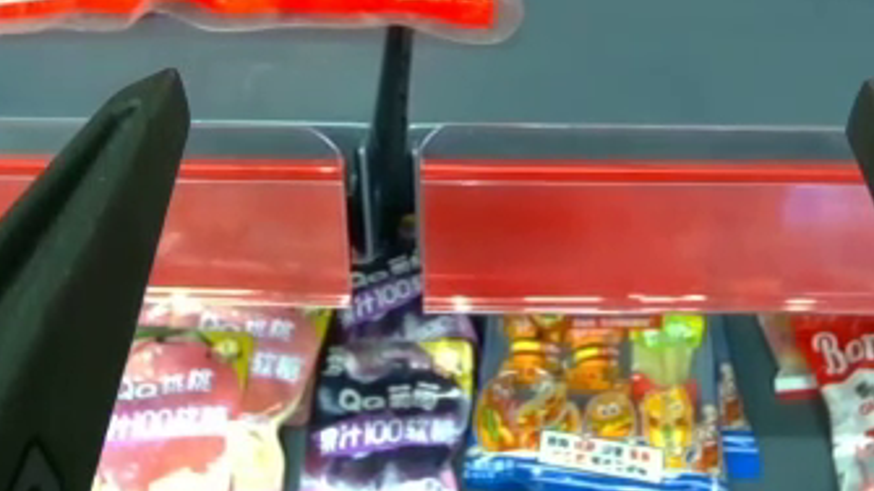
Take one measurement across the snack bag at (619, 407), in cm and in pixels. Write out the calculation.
Real size ≈ 16.3 cm
Edge pixels: (483, 388), (718, 422)
Size in pixels = sqrt((718 - 483)^2 + (422 - 388)^2) = 237 px
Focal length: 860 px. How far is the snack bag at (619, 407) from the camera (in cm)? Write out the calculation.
Depth = focal length * real size / size in pixels = 860 * 16.3 / 237 = 59.1 cm
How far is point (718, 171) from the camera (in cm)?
21.5
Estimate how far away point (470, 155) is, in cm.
22.2
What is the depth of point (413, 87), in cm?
23.6
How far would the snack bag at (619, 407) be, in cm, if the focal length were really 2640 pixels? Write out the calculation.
Depth = focal length * real size / size in pixels = 2640 * 16.3 / 237 = 181.6 cm
